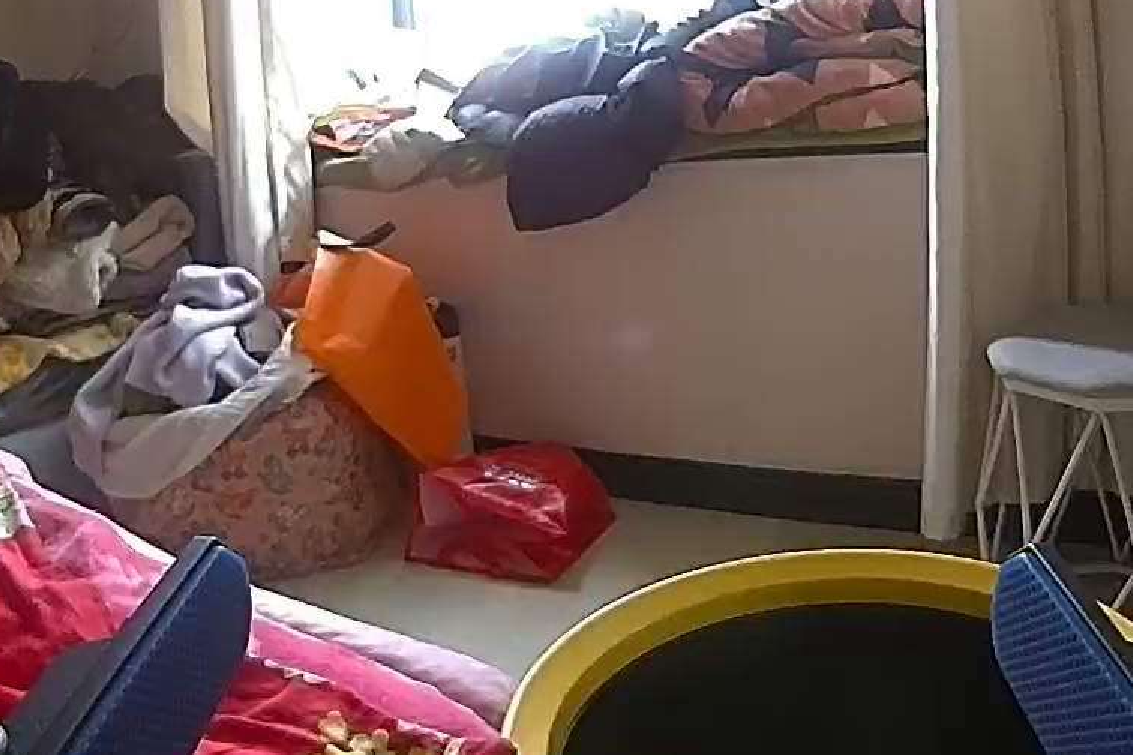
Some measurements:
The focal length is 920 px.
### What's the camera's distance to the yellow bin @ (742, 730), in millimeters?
408

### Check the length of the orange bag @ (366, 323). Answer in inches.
16.1

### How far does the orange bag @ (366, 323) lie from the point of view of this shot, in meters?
1.607

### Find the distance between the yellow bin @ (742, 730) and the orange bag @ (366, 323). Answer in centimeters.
131.6

